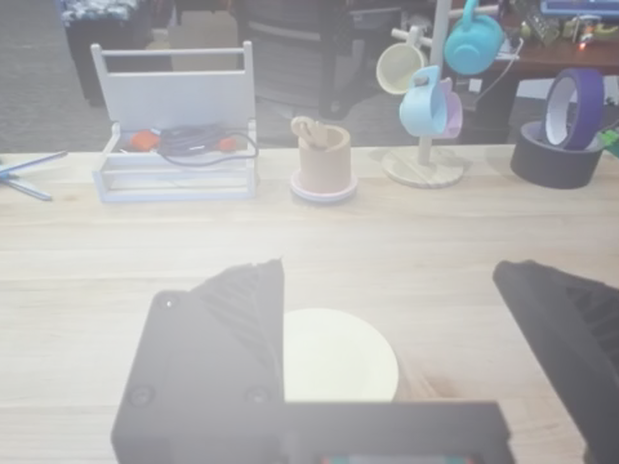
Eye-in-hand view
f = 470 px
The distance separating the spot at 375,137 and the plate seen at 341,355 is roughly 2485 mm.
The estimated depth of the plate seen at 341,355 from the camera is 364 mm.
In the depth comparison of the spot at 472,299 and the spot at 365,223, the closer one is the spot at 472,299.
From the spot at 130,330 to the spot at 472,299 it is 296 mm.
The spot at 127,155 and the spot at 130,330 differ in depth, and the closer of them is the spot at 130,330.
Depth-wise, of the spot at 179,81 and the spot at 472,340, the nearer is the spot at 472,340.
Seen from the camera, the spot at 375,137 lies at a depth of 2738 mm.
